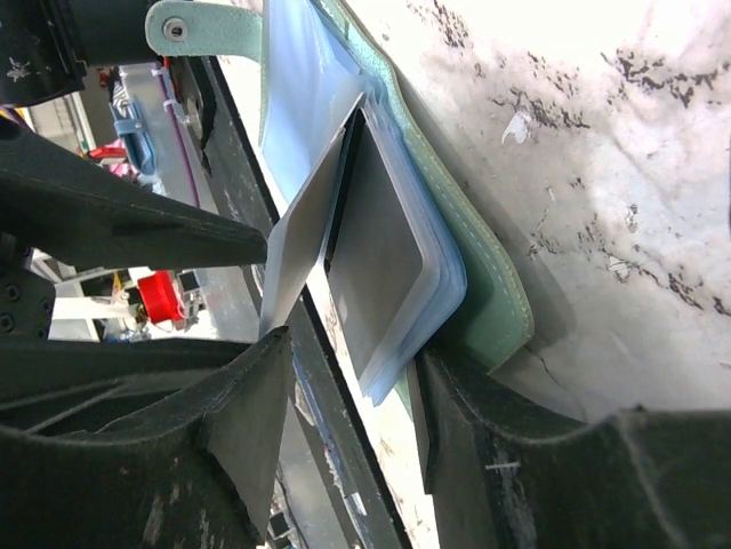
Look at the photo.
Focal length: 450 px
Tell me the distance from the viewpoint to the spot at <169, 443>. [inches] 2.5
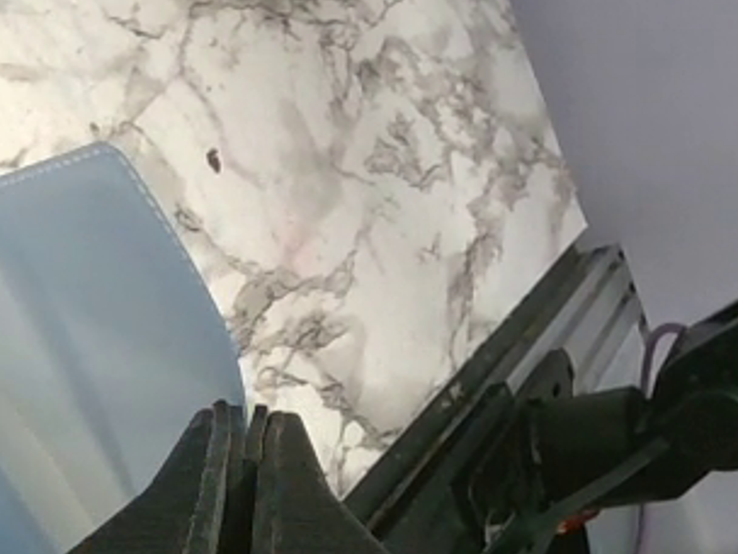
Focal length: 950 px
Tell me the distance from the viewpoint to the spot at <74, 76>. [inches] 11.8
